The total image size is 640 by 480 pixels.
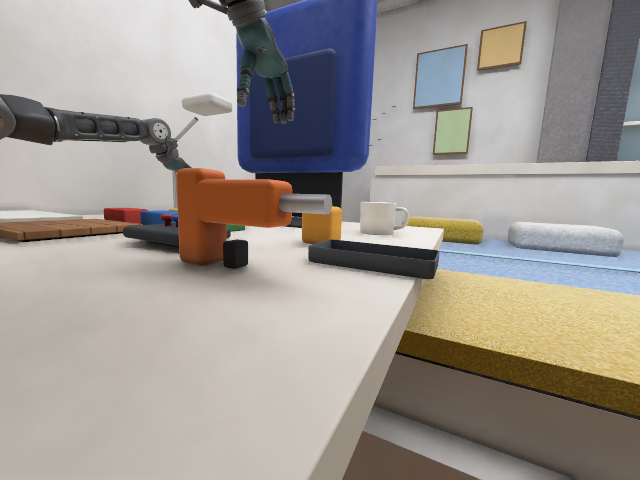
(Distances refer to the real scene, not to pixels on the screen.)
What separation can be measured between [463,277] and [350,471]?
72.0 centimetres

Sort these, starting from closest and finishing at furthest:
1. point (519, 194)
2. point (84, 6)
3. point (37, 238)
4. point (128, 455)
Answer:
point (128, 455), point (37, 238), point (84, 6), point (519, 194)

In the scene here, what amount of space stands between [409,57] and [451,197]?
140.9cm

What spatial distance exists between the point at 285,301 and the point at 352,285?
0.290 ft

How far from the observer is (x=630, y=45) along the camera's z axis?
1821mm

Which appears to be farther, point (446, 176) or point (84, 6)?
point (446, 176)

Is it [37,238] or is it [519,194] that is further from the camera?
[519,194]

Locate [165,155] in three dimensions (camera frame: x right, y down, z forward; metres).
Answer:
(-0.462, -0.253, 0.824)

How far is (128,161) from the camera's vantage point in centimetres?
126.9

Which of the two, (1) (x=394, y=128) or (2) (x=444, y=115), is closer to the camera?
(2) (x=444, y=115)

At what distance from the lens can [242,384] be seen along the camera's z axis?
14.2cm

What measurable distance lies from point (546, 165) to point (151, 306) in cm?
258.5

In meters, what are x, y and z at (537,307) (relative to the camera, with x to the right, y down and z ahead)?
(0.582, 0.181, 0.736)

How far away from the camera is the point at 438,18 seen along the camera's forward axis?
2.446 metres

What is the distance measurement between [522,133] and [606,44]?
663 mm

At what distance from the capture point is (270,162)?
44.23 inches

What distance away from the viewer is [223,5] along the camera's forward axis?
17.74 inches

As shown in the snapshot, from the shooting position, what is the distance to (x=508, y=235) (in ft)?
6.564

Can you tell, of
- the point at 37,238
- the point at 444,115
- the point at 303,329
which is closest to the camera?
the point at 303,329

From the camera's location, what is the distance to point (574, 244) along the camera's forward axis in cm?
163.6

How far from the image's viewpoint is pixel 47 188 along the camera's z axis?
40.47 inches

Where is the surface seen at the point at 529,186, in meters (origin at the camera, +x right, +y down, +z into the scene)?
(1.580, -0.404, 2.075)

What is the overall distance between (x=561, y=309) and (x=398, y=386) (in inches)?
19.78
